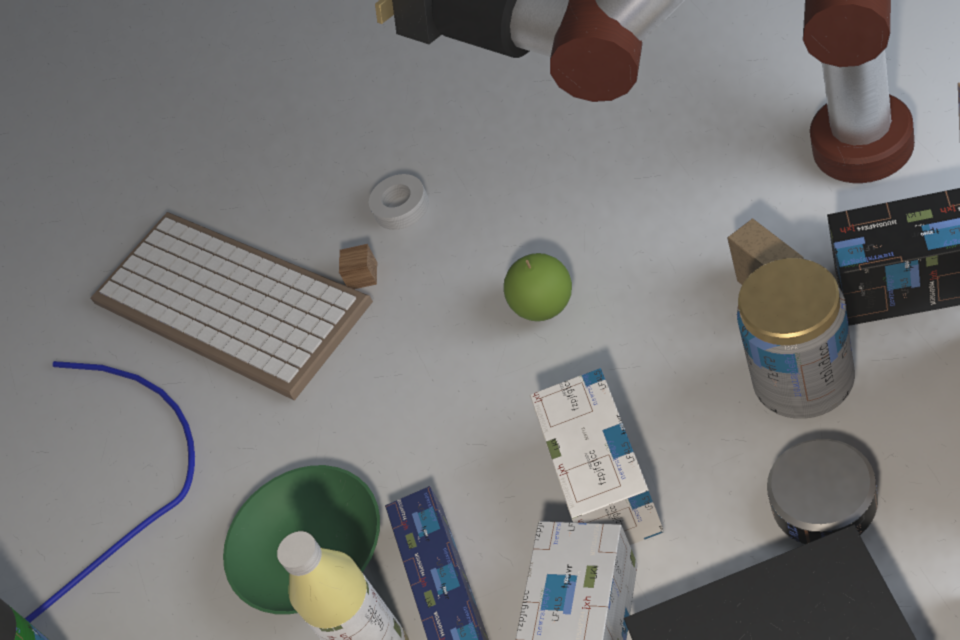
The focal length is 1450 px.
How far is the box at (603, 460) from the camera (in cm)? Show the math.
Actual size ~ 6.4 cm
Opposite edges: (558, 478), (632, 450)
Size in the image = sqrt((632 - 558)**2 + (478 - 450)**2) = 79 px
Distance from the camera = focal length * actual size / size in the image = 1450 * 6.4 / 79 = 117.5 cm
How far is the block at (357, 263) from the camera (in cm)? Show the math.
Actual size ~ 4.1 cm
Opposite edges: (354, 247), (362, 287)
Size in the image = sqrt((362 - 354)**2 + (287 - 247)**2) = 41 px
Distance from the camera = focal length * actual size / size in the image = 1450 * 4.1 / 41 = 145.0 cm
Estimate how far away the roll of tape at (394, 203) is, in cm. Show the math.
Actual size ~ 5.9 cm
Opposite edges: (373, 214), (424, 189)
Size in the image = sqrt((424 - 373)**2 + (214 - 189)**2) = 57 px
Distance from the camera = focal length * actual size / size in the image = 1450 * 5.9 / 57 = 150.1 cm
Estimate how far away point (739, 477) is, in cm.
121.9
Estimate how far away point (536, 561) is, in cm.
114.6
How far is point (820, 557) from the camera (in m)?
1.084
